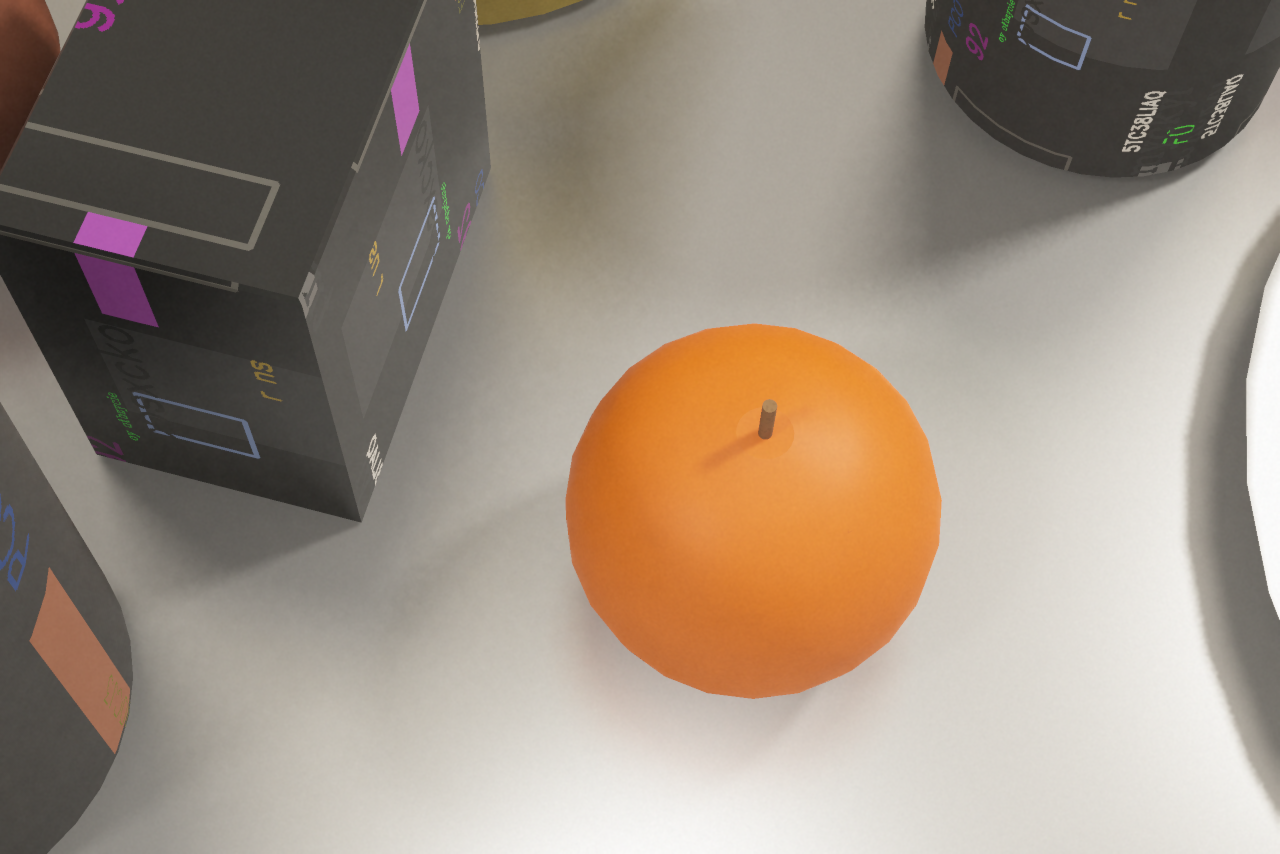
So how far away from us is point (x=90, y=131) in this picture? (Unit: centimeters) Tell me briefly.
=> 32.7 cm or so.
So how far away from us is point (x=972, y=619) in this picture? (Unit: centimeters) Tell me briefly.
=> 38.5 cm or so.
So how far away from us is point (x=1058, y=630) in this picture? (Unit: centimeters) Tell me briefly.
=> 38.5 cm or so.
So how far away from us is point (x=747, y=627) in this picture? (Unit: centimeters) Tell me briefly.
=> 33.2 cm or so.
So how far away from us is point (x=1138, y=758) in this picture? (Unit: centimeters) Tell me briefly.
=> 37.3 cm or so.
